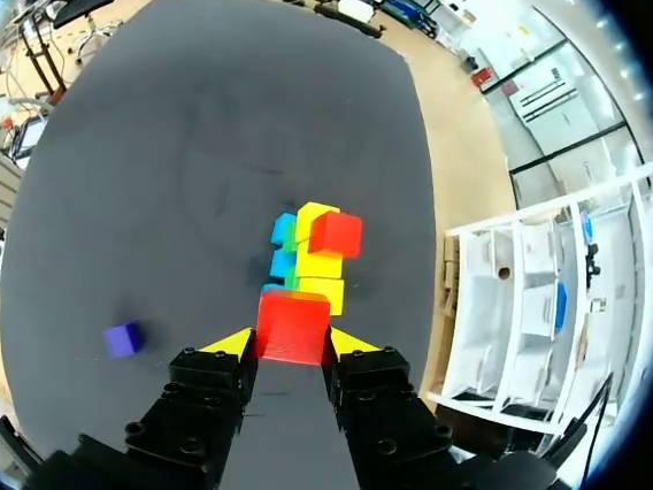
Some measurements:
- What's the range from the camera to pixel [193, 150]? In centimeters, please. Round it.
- 24 centimeters.
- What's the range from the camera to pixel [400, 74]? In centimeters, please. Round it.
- 45 centimeters.
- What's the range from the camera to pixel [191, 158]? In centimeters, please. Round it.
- 24 centimeters.
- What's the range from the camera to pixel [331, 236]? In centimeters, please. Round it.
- 17 centimeters.
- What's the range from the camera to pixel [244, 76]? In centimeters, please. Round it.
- 28 centimeters.
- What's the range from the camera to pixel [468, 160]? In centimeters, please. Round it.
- 185 centimeters.
